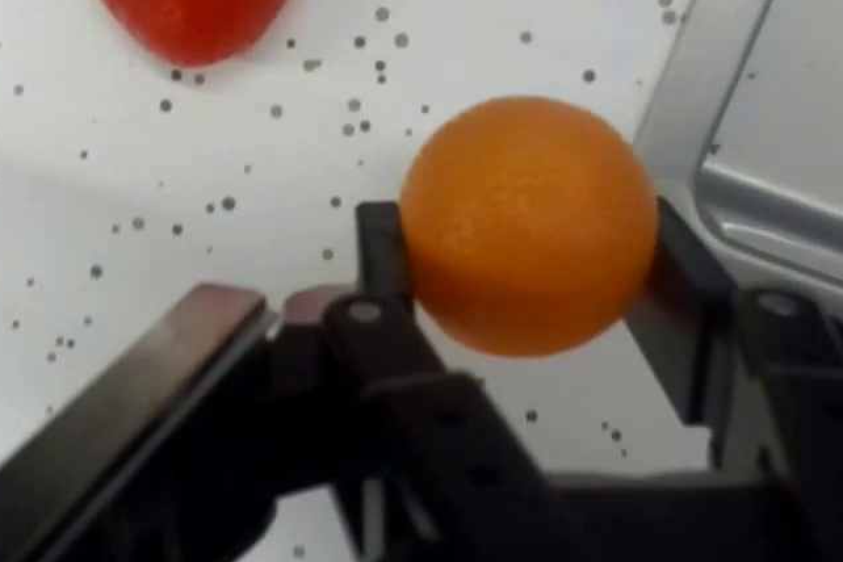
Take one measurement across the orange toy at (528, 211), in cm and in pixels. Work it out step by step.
True size ≈ 4.3 cm
Opposite edges: (509, 97), (552, 355)
Size in the image = sqrt((552 - 509)^2 + (355 - 97)^2) = 262 px
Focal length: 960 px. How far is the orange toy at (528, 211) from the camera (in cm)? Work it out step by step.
Distance from the camera = focal length * true size / size in the image = 960 * 4.3 / 262 = 15.8 cm
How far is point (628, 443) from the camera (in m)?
0.222
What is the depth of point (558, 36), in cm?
21.5
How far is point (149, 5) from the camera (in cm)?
19.1
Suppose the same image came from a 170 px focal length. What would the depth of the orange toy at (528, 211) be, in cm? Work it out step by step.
Distance from the camera = focal length * true size / size in the image = 170 * 4.3 / 262 = 2.8 cm
